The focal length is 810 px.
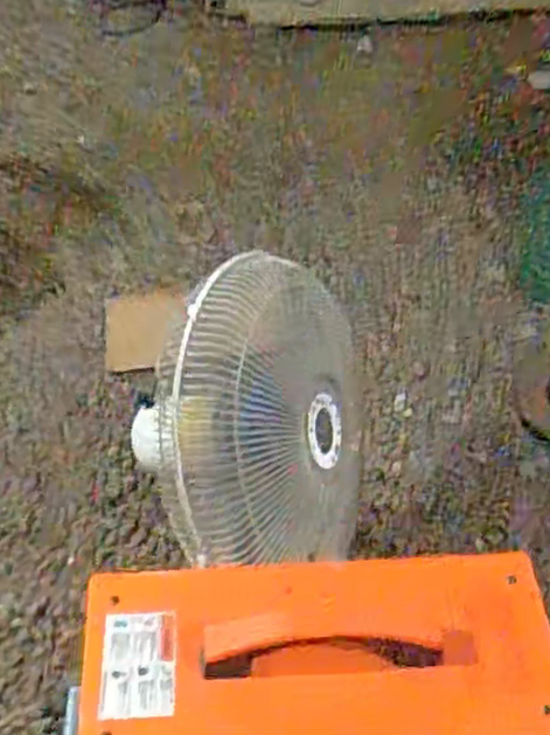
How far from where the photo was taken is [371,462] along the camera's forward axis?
1449 mm

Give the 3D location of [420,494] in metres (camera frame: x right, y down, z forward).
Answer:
(0.263, 0.229, 1.448)

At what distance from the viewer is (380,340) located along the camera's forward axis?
1.522 meters

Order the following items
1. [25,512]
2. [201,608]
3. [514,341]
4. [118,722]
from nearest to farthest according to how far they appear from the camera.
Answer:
[118,722], [201,608], [25,512], [514,341]

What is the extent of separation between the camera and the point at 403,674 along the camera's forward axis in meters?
0.633

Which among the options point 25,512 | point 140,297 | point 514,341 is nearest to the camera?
point 25,512

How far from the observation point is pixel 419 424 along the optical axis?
1497 millimetres

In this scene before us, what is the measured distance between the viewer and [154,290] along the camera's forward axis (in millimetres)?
1756

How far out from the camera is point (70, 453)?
1.464 metres

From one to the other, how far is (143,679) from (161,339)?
3.303ft

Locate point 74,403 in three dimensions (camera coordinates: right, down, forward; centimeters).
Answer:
(-37.6, 6.9, 152.4)

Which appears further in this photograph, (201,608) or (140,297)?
(140,297)

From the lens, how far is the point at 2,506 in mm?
1397

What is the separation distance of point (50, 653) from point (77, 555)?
0.554 feet

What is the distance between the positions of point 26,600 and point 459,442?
0.810 m

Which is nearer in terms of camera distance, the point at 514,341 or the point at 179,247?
the point at 514,341

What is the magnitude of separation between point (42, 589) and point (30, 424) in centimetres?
33.1

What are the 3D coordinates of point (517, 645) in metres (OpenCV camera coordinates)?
(0.199, 0.227, 0.645)

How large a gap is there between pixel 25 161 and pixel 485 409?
3.409 feet

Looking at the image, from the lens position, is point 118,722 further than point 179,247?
No

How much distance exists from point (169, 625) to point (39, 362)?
3.294ft

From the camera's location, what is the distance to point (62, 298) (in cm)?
164.6

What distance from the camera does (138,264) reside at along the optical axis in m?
1.742
